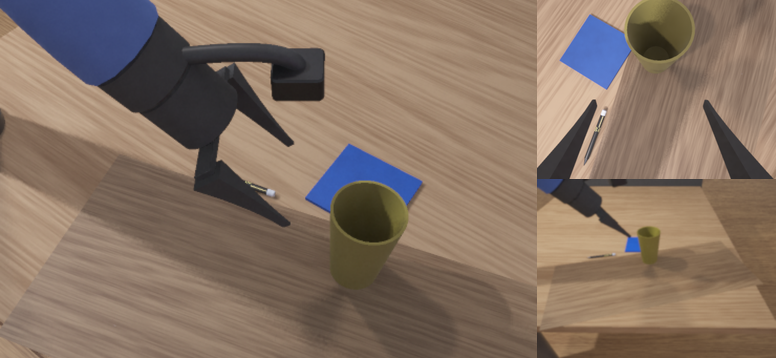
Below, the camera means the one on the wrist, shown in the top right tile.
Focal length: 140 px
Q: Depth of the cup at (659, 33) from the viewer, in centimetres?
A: 22.3
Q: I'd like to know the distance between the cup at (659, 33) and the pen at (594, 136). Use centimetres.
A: 20.2
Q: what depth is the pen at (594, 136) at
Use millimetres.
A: 242
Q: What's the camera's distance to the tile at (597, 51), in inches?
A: 10.2
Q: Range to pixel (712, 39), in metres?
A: 0.274
